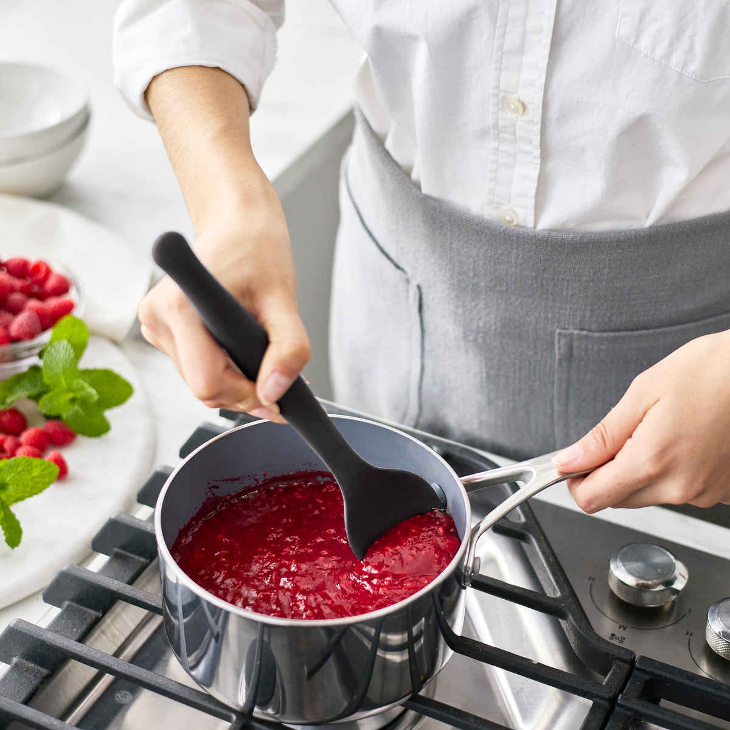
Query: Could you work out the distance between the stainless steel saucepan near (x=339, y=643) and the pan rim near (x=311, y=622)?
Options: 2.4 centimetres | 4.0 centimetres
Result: 2.4 centimetres
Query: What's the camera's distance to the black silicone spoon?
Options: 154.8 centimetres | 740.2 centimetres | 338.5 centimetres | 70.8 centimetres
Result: 70.8 centimetres
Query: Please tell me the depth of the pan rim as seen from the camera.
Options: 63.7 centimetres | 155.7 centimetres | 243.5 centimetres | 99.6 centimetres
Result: 63.7 centimetres
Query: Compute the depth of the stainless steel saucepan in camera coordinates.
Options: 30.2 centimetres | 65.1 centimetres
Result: 65.1 centimetres
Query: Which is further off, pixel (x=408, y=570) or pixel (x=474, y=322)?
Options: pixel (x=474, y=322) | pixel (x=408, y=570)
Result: pixel (x=474, y=322)
